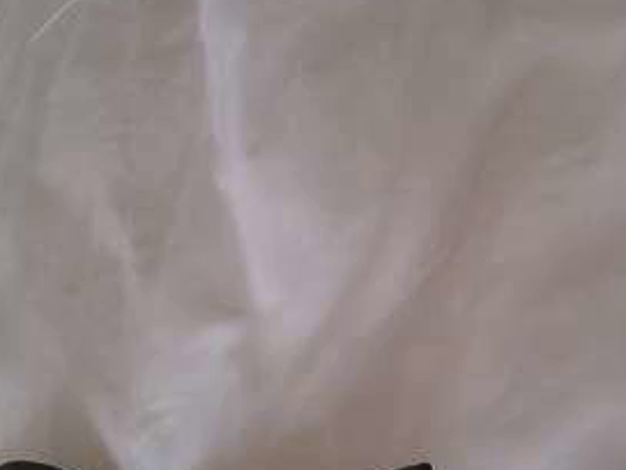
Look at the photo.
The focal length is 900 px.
Give the 3D distance separating the point at (399, 79) and the point at (155, 169). Reply in plain English.
Answer: Best guess: 183 mm.
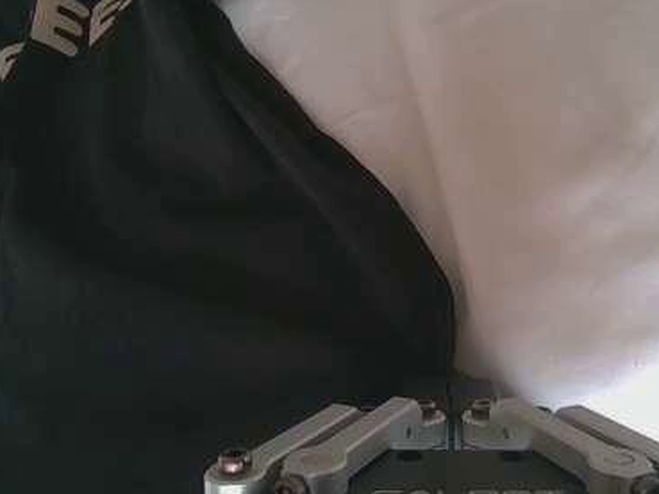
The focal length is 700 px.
Give the 3D distance separating the point at (179, 61) and the point at (141, 382). Reply in plain English.
Answer: Best guess: 167 mm.
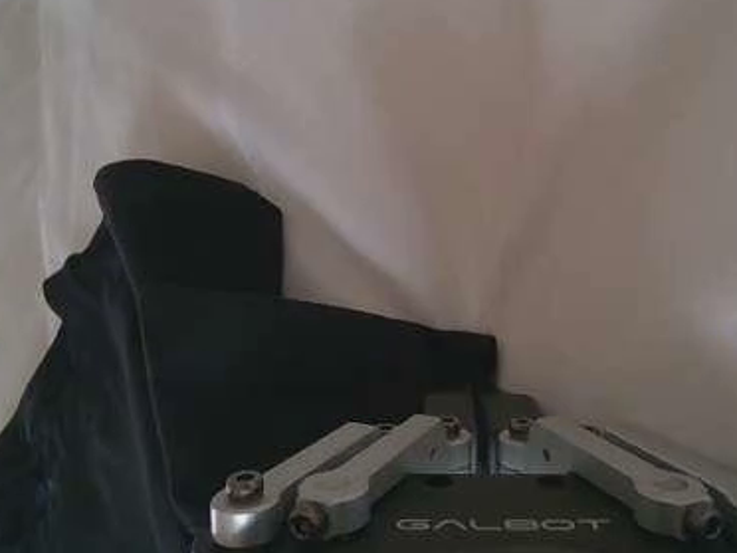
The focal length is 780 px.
Give the 3D distance separating the point at (579, 268) and the point at (436, 58). Reply in plain English.
Answer: Best guess: 78 mm.
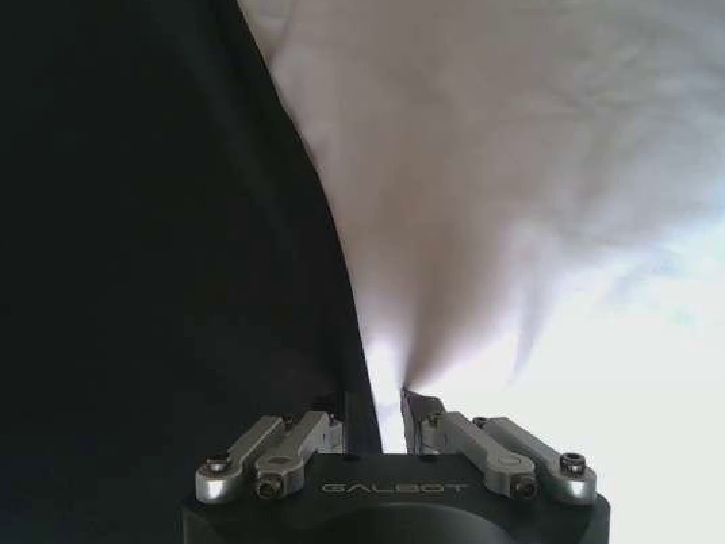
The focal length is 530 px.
Give the 3D distance separating the point at (419, 121) and the point at (706, 271). Reply in plain English.
Answer: Best guess: 127 mm.
